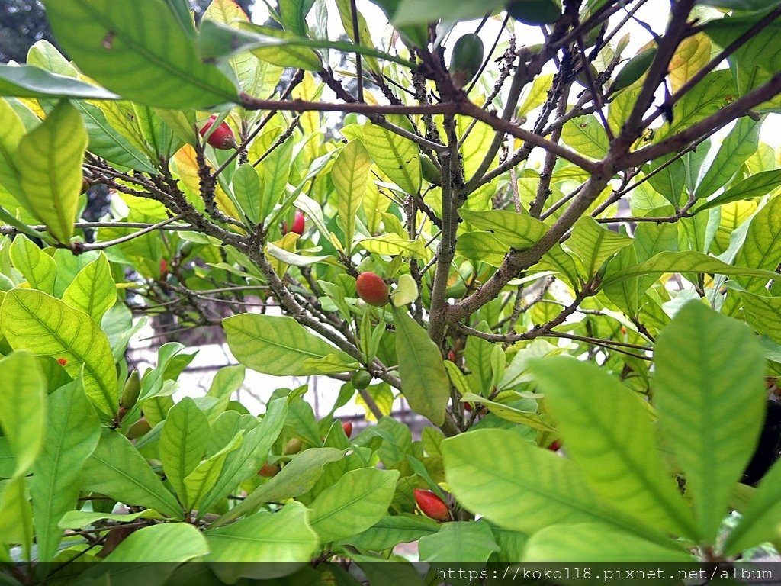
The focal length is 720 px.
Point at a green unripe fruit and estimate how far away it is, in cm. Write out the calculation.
Position in the image: (465, 59)
Edges: (457, 87), (474, 33)
Size in pixels = √((474 - 457)² + (87 - 33)²) = 57 px
Real size ≈ 2.4 cm
Depth = focal length · real size / size in pixels = 720 · 2.4 / 57 = 30.3 cm
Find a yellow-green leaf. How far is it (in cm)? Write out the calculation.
Position in the image: (54, 170)
Edges: (49, 231), (60, 103)
Size in pixels = √((60 - 49)² + (231 - 103)²) = 128 px
Real size ≈ 4.6 cm
Depth = focal length · real size / size in pixels = 720 · 4.6 / 128 = 25.9 cm
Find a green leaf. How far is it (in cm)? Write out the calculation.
Position in the image: (710, 404)
Edges: (701, 304), (715, 541)
Size in pixels = √((715 - 701)² + (541 - 304)²) = 237 px
Real size ≈ 7.5 cm
Depth = focal length · real size / size in pixels = 720 · 7.5 / 237 = 22.8 cm
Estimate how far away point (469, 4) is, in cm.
22.1
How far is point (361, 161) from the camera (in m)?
0.426
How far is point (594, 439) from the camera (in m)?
0.222
